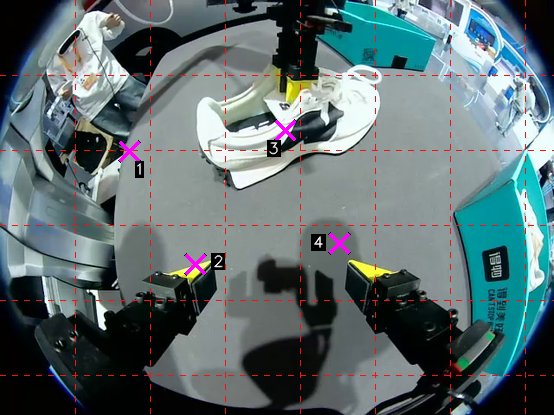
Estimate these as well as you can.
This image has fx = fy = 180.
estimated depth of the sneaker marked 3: 19.2 centimeters
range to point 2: 22.4 centimeters
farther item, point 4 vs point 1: point 1
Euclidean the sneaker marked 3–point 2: 21.0 centimeters
